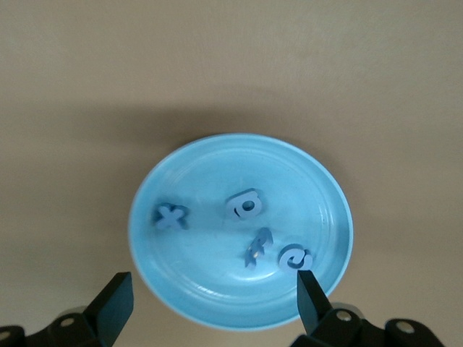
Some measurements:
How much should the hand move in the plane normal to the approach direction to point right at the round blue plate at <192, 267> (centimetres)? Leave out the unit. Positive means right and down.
(-3.0, 4.7)
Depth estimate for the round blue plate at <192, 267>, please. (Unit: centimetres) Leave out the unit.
28.1
